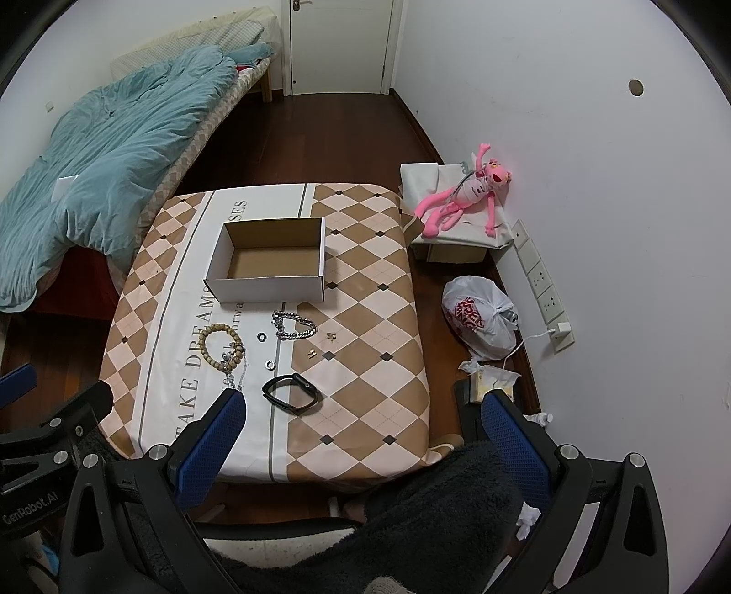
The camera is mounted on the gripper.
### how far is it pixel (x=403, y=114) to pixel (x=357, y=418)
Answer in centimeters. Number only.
221.7

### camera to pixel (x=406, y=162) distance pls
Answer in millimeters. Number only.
1421

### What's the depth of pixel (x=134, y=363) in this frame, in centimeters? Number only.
36.0

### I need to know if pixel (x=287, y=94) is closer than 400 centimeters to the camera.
yes

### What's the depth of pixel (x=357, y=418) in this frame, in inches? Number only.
14.4

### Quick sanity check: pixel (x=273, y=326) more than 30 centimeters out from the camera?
yes

